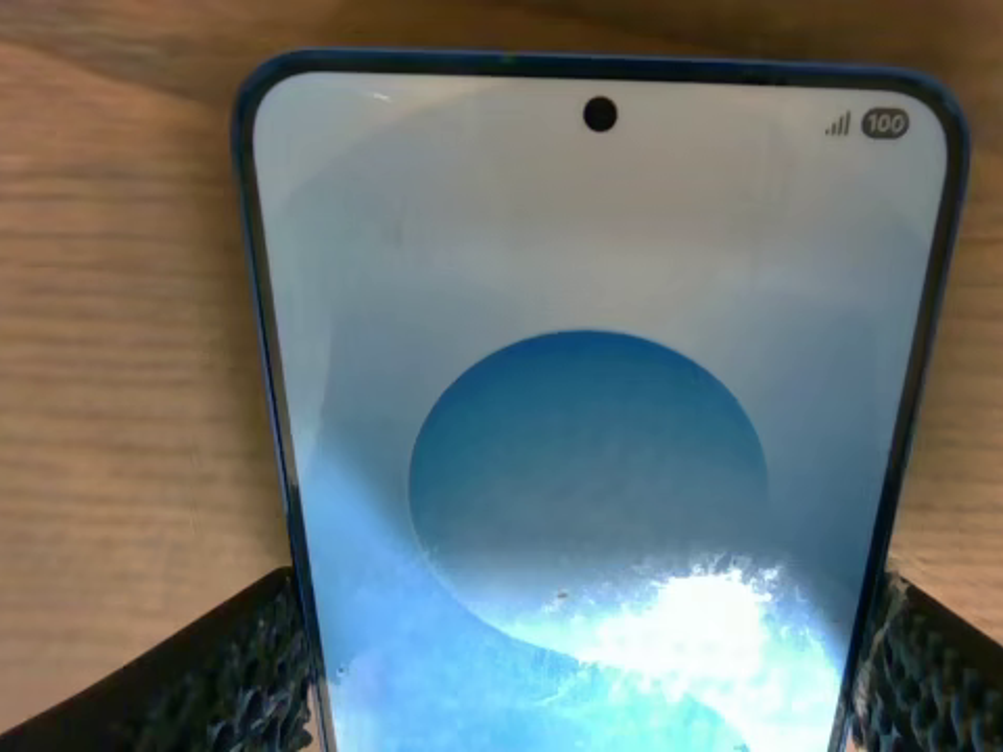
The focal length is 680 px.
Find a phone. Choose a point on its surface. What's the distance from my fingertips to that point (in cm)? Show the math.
Where the fingertips would meet: pixel (590, 617), depth ~ 9.5 cm
Phone: pixel (598, 251), depth ~ 8.0 cm
Ahead = object depth - fingertip depth = 8.0 - 9.5 = -1.5 cm
Right of the fingertips ~ 0.1 cm
Down from the fingertips ~ -4.8 cm
Total distance = sqrt(ahead**2 + right**2 + down**2) = sqrt((-1.5)**2 + 0.1**2 + (-4.8)**2) = 5.0 cm
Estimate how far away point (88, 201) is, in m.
0.084
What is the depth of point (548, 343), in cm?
8.4
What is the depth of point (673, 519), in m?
0.091
